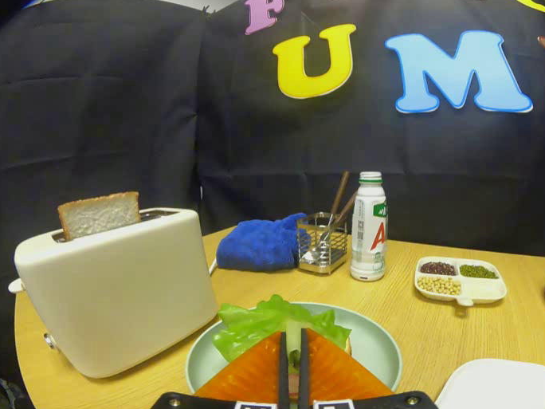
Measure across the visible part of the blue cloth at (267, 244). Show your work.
Physical size ≈ 16.5 cm
Opposite edges: (216, 252), (297, 240)
Size in pixels = √((297 - 216)² + (252 - 240)²) = 82 px
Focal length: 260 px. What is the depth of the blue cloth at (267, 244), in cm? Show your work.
Distance from the camera = focal length · physical size / size in pixels = 260 · 16.5 / 82 = 52.3 cm
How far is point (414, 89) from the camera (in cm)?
53.4
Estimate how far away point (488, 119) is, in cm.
44.6
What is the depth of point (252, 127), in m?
0.856
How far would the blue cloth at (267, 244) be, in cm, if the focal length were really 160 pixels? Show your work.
Distance from the camera = focal length · physical size / size in pixels = 160 · 16.5 / 82 = 32.2 cm
